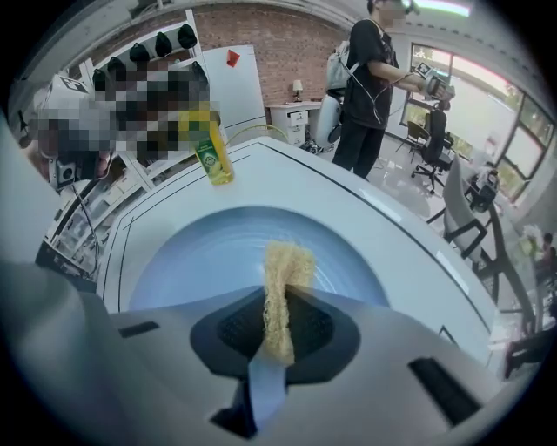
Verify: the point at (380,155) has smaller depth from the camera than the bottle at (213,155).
no

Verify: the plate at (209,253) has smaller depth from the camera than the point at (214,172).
yes

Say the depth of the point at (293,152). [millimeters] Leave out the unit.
302

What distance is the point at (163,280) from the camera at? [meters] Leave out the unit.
0.123

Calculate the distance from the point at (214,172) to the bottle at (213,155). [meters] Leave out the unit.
0.036

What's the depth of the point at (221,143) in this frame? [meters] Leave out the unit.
0.205

